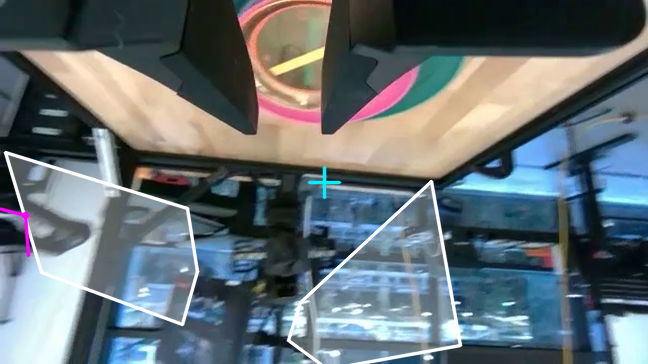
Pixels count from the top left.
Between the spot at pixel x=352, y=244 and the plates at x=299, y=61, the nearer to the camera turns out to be the plates at x=299, y=61.
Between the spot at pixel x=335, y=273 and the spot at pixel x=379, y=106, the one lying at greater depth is the spot at pixel x=335, y=273.
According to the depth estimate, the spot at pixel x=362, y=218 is 3.45 m from the camera.
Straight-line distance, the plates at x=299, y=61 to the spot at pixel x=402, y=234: 2.19 m.
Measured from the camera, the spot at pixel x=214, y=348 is 1.00 m away.
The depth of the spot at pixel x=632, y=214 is 3.26 m.
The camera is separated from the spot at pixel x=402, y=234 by 2.37 m.
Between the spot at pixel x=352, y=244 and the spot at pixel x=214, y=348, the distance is 2.48 m.
